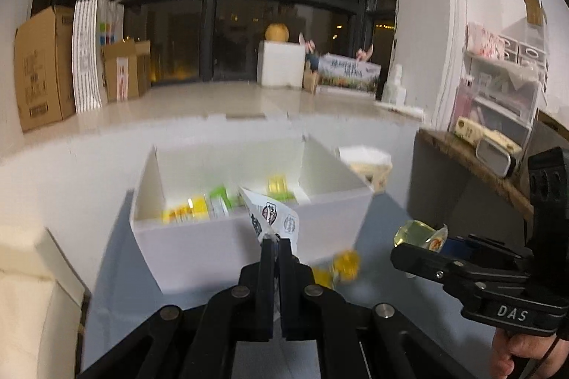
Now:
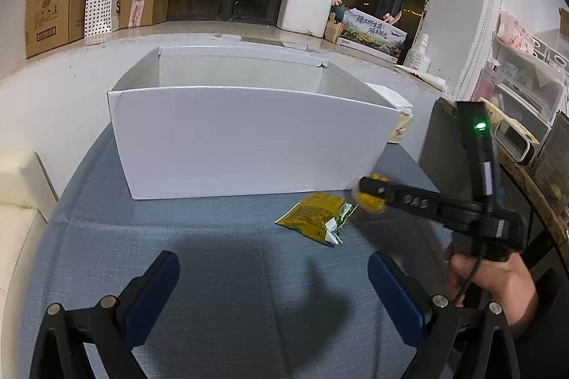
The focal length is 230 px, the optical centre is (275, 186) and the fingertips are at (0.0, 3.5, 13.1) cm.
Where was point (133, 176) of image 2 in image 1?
[160, 279]
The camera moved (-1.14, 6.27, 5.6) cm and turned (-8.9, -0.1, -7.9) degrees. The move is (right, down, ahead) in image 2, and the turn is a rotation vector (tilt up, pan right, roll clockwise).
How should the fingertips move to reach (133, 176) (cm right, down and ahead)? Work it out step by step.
In image 1: (160, 279)
Lens distortion: too large to triangulate
Depth ≈ 19.0 cm
Right of the camera ≈ -13.6 cm
Down from the camera ≈ -0.9 cm
Offset = (right, down, depth) - fingertips = (-13.6, -0.9, 19.0) - (0.0, 3.5, 13.1) = (-13.6, -4.4, 5.9) cm
Would closing now pinch that exact spot? no
